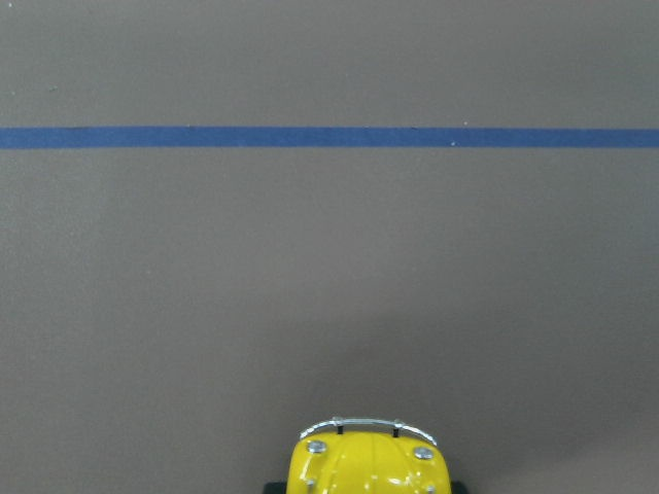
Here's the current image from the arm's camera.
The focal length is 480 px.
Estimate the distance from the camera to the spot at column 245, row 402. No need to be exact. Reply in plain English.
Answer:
The depth at the spot at column 245, row 402 is 17 cm.
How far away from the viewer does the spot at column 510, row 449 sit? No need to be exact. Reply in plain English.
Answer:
The spot at column 510, row 449 has a depth from the camera of 17 cm.
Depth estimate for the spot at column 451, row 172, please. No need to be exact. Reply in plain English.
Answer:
The spot at column 451, row 172 appears at a camera distance of 21 cm.
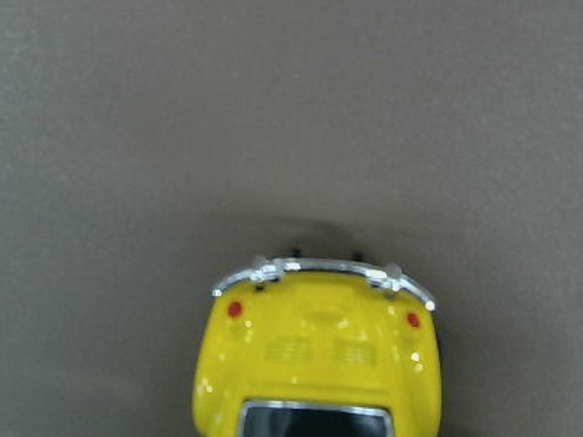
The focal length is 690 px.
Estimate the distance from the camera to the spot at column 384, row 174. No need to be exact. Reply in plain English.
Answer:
The depth at the spot at column 384, row 174 is 14 cm.
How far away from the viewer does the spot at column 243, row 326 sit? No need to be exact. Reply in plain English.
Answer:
The spot at column 243, row 326 has a depth from the camera of 13 cm.
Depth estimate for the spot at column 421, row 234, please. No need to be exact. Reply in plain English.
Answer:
The spot at column 421, row 234 appears at a camera distance of 14 cm.
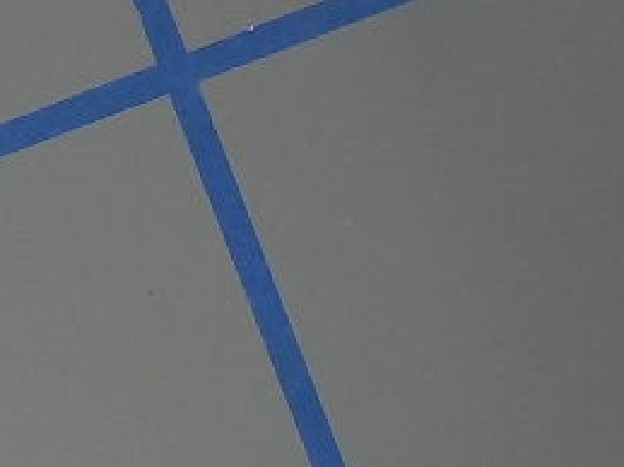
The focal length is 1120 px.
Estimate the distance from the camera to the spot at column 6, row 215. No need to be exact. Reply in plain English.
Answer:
The depth at the spot at column 6, row 215 is 35 cm.
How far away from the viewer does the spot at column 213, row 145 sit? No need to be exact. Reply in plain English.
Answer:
The spot at column 213, row 145 has a depth from the camera of 36 cm.
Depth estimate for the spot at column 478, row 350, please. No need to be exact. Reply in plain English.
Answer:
The spot at column 478, row 350 appears at a camera distance of 37 cm.
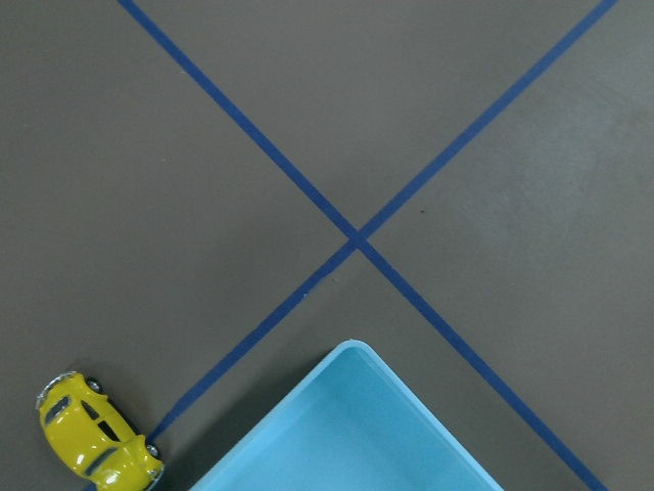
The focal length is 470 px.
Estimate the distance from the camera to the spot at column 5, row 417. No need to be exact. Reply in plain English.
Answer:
The depth at the spot at column 5, row 417 is 39 cm.
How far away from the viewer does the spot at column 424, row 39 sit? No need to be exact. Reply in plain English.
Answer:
The spot at column 424, row 39 has a depth from the camera of 42 cm.
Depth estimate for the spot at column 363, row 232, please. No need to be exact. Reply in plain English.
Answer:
The spot at column 363, row 232 appears at a camera distance of 40 cm.
